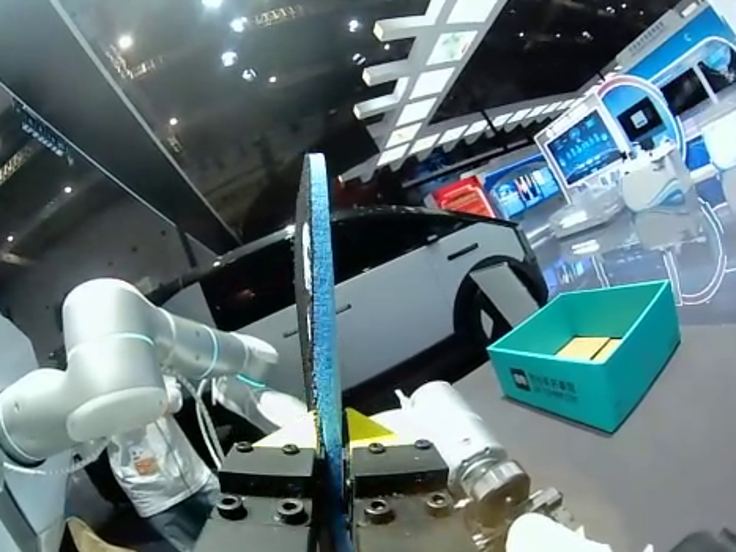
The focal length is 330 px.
[request] Depth reading at the spot at (133,238)?
A) 4.40 metres
B) 1.32 metres
C) 2.41 metres
D) 8.02 metres
[reply] A) 4.40 metres
[request] Compute the depth of the spot at (542,279) in camera coordinates.
A) 3.09 metres
B) 1.84 metres
[reply] A) 3.09 metres
[request] Quick one: how much further out is the spot at (158,275) than the spot at (298,388)?
A) 5.42 metres
B) 3.32 metres
C) 1.25 metres
D) 2.04 metres
[reply] D) 2.04 metres
[request] Could you check which is nearer to the camera, the spot at (473,437) or the spot at (118,300)?
A) the spot at (118,300)
B) the spot at (473,437)
[reply] A) the spot at (118,300)
[request] what is distance of the spot at (587,406) to the camera
A) 0.08 metres
B) 0.14 metres
C) 0.25 metres
D) 0.45 metres
[reply] D) 0.45 metres
[request] Let me check the distance from the spot at (298,388) to the spot at (133,238).
A) 5.72 metres
B) 4.05 metres
[reply] B) 4.05 metres
[request] Judging from the image, how far is the spot at (158,275) from the spot at (473,437)?
A) 5.32 metres
B) 2.87 metres
C) 1.55 metres
[reply] A) 5.32 metres
